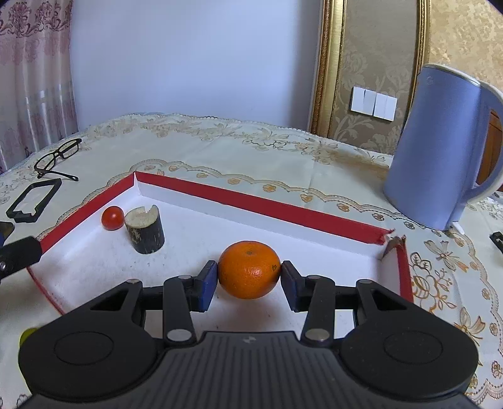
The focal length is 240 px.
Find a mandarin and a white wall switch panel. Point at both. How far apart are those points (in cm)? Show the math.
Mandarin: pixel (249, 270), depth: about 12.9 cm
White wall switch panel: pixel (373, 103), depth: about 67.5 cm
Gap in the image plane: about 59.4 cm
Depth gap = 67.5 - 12.9 = 54.6 cm
Straight-line distance = sqrt(gap in the image plane^2 + depth gap^2) = sqrt(59.4^2 + 54.6^2) = 80.7 cm
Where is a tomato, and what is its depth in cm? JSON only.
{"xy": [112, 217], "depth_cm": 22.5}
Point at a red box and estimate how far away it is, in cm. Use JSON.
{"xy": [251, 201], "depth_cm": 24.3}
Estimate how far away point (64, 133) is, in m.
0.97
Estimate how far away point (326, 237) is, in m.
0.23
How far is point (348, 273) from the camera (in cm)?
20.1
